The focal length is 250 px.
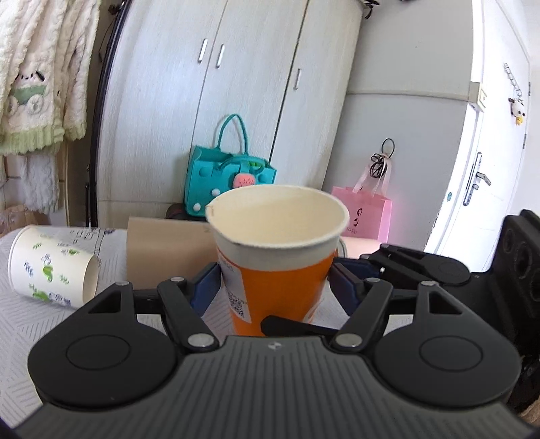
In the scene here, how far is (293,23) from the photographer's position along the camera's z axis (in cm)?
85.8

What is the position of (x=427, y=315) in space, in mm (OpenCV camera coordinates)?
(51, 36, 67)

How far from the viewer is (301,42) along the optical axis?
2.989ft

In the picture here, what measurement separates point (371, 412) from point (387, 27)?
4.470 feet

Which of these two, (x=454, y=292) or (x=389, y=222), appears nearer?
(x=454, y=292)

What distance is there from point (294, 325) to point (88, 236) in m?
0.292

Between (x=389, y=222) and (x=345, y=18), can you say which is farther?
(x=345, y=18)

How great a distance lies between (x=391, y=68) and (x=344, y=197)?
63.6cm

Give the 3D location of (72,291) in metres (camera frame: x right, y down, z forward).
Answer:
(-0.161, 0.066, 0.145)

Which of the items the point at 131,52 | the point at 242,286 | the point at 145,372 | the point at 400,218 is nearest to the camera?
the point at 145,372

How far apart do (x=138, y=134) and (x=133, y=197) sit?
0.751ft

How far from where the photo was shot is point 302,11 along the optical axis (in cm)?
84.6

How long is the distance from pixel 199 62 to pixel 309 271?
896 millimetres

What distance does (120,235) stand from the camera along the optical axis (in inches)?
11.54

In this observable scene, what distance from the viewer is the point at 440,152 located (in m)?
0.725

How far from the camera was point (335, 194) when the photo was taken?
1.077 m

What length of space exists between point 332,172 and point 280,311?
118.5 cm

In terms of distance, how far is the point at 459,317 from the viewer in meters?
0.058

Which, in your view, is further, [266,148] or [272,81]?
[266,148]

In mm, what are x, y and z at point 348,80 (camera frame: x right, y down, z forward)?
(389, -664, 1150)

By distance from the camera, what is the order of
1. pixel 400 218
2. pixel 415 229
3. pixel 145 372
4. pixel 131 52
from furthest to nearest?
pixel 400 218, pixel 415 229, pixel 131 52, pixel 145 372

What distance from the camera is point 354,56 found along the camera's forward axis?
43.40 inches

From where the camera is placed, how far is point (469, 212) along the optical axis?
789 mm
